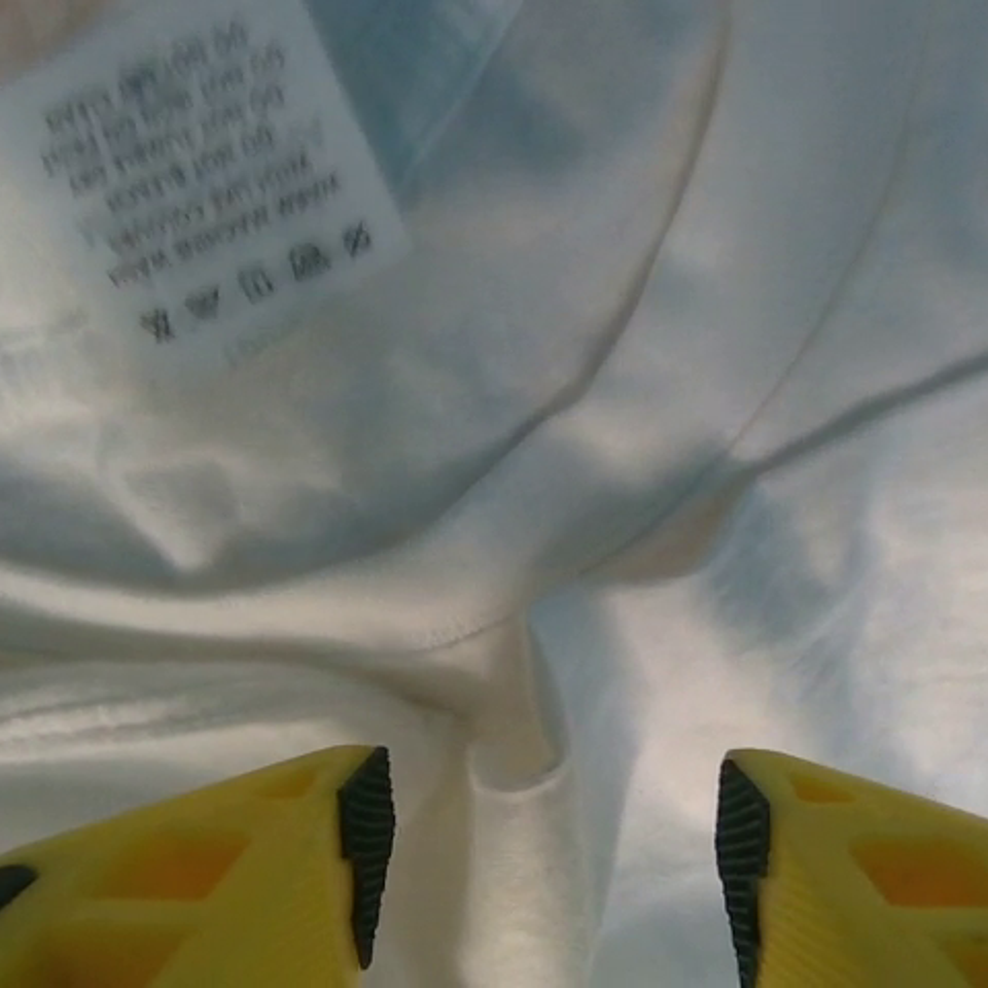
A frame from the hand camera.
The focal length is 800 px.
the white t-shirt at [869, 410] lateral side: Right
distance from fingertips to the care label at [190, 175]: 7.8 centimetres
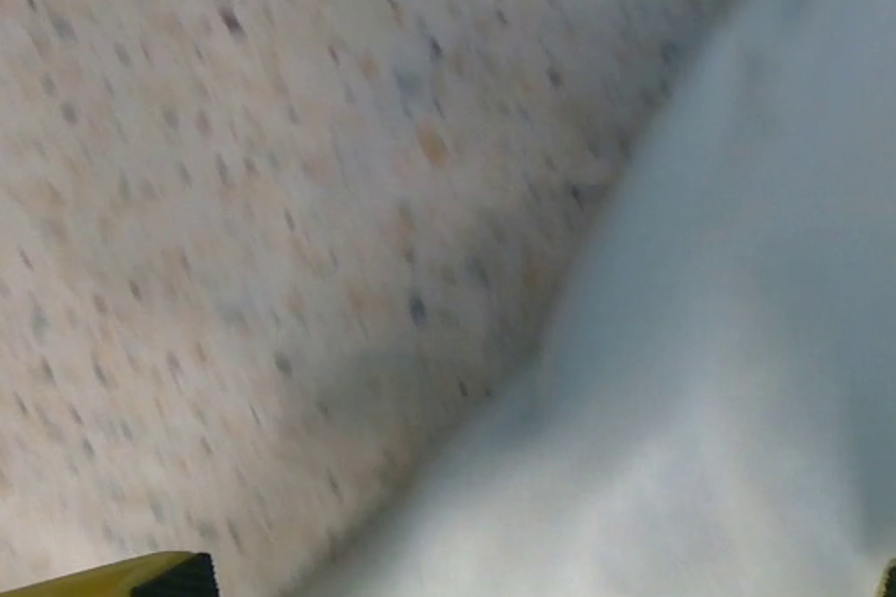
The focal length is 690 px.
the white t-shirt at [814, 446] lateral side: Right
